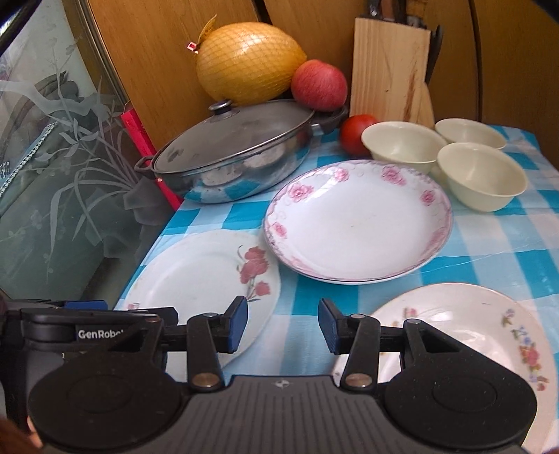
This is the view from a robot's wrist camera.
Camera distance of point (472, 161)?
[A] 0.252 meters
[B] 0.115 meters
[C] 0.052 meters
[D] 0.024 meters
A

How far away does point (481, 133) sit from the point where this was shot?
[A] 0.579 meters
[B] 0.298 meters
B

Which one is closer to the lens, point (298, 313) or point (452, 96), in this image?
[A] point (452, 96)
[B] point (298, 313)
B

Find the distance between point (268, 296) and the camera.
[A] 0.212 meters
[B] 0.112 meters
A

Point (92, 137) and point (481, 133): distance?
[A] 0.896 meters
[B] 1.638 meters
A

